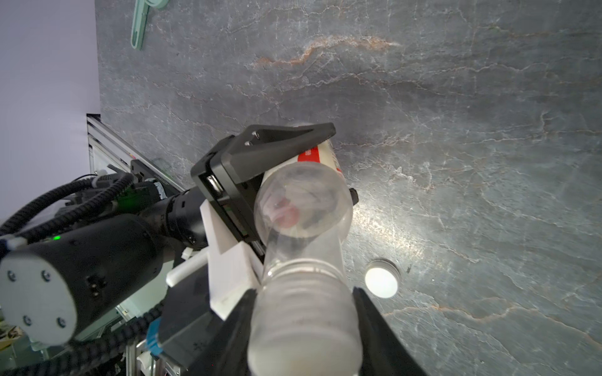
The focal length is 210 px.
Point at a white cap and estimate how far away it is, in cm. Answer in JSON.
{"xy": [383, 276], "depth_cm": 25.1}
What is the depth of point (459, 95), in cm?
18.9
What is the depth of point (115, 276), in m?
0.138
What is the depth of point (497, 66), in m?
0.174
